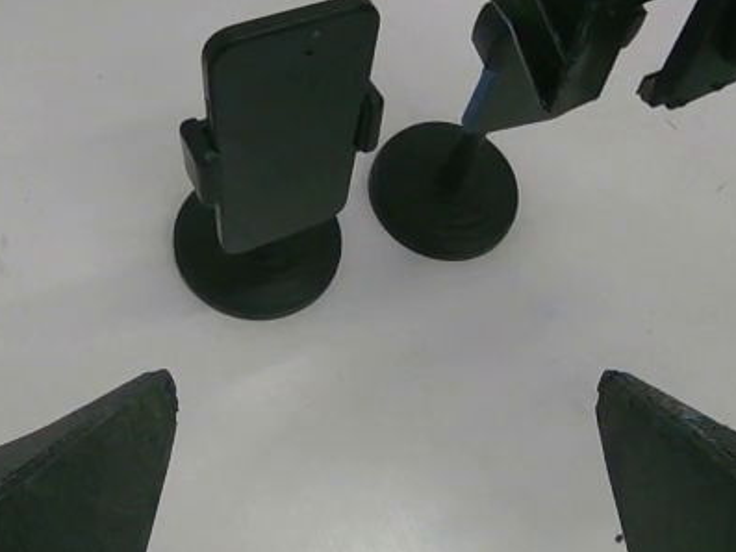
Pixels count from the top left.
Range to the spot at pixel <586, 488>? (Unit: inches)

The depth is 18.5 in.

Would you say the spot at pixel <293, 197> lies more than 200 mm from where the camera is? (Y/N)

Y.

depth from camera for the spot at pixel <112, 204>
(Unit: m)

Roughly 0.496 m from the viewpoint.

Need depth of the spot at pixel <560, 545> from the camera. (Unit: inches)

It's about 17.7 in away.

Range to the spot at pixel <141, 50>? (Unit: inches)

Looks like 21.8 in.

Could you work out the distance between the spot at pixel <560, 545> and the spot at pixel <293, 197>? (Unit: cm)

About 27.7 cm, straight-line.

